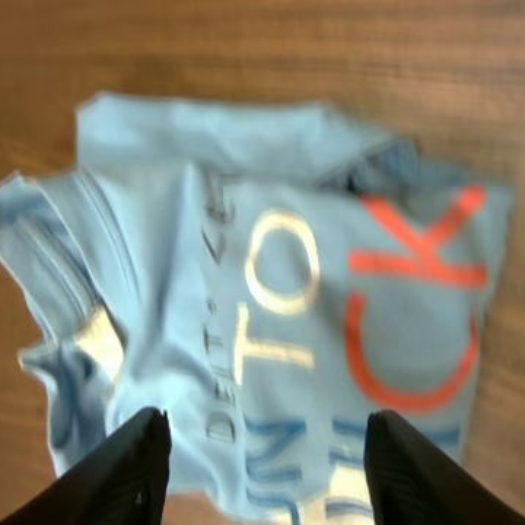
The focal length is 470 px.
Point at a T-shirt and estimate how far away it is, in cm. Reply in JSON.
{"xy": [255, 260], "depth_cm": 18.8}
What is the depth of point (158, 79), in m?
0.25
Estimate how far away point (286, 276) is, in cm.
18.4
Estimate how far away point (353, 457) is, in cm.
19.5
